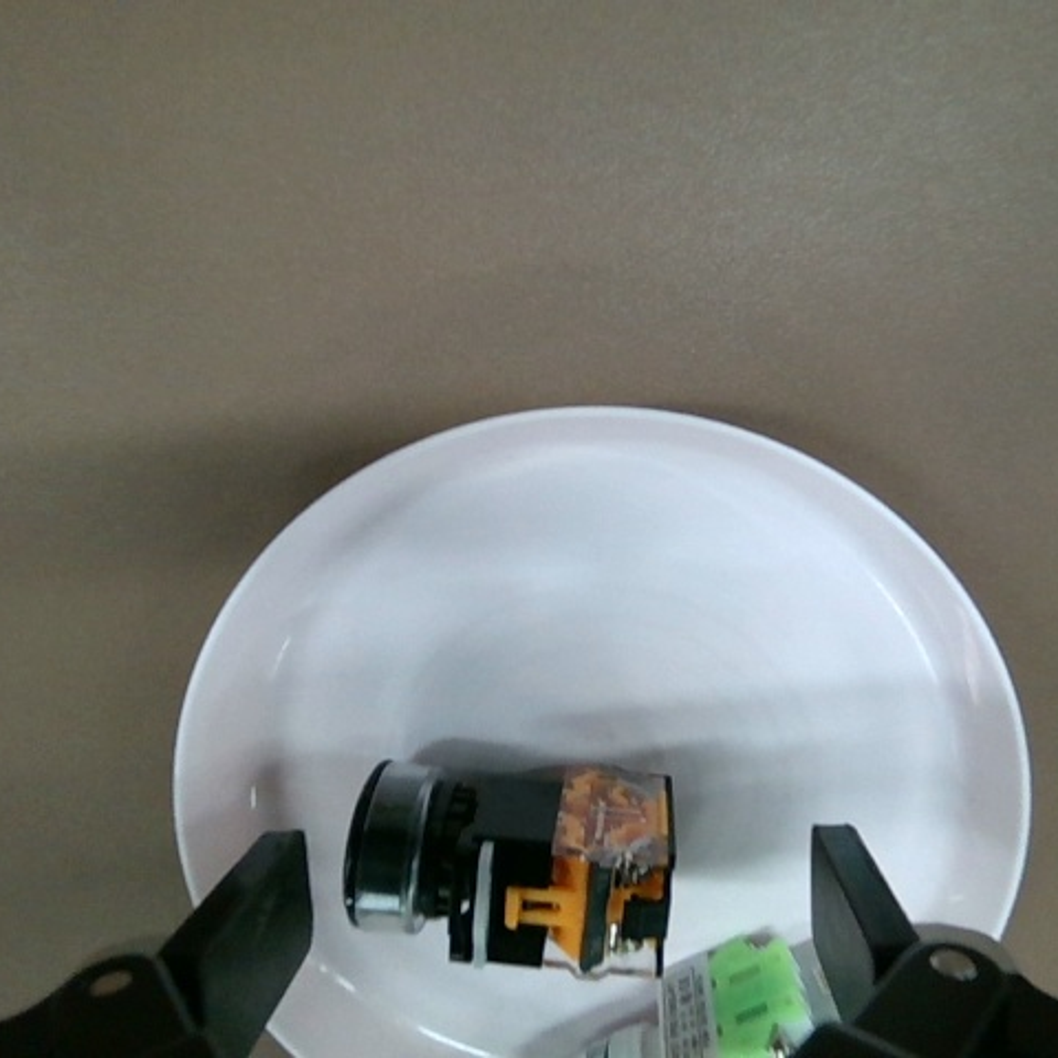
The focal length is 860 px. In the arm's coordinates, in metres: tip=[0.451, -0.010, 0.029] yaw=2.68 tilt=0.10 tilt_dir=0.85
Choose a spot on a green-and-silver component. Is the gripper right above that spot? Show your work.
Green-and-silver component: at (730, 992)
Where the gripper would land: (563, 814)
Offset right in the picture: about 0.036 m
Offset up in the picture: about -0.052 m
Picture right, in the arm's axes = (cos(yaw), sin(yaw)) = (cos(2.68), sin(2.68)) = (-0.895, 0.445)
Picture up, in the arm's axes = (-sin(yaw), cos(yaw)) = (-0.445, -0.895)
Move = offset right * picture right + offset up * picture up = 0.036 * (-0.895, 0.445) + (-0.052) * (-0.445, -0.895) = (-0.009, 0.063) m
New position = tip + move = (0.451, -0.010) + (-0.009, 0.063) = (0.442, 0.053) m
Distance to move = sqrt((-0.009)^2 + 0.063^2) = 0.064 m
Lined up (within 0.02 m)? 0.064 >= 0.02, so no
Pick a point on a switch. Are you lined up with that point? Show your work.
Switch: at (525, 862)
Where the gripper would land: (563, 814)
Offset right in the picture: about -0.008 m
Offset up in the picture: about -0.007 m
Picture right, in the arm's axes = (cos(yaw), sin(yaw)) = (cos(2.68), sin(2.68)) = (-0.895, 0.445)
Picture up, in the arm's axes = (-sin(yaw), cos(yaw)) = (-0.445, -0.895)
Move = offset right * picture right + offset up * picture up = -0.008 * (-0.895, 0.445) + (-0.007) * (-0.445, -0.895) = (0.010, 0.003) m
New position = tip + move = (0.451, -0.010) + (0.010, 0.003) = (0.461, -0.007) m
Distance to move = sqrt(0.010^2 + 0.003^2) = 0.010 m
Lined up (within 0.02 m)? 0.010 < 0.02, so yes
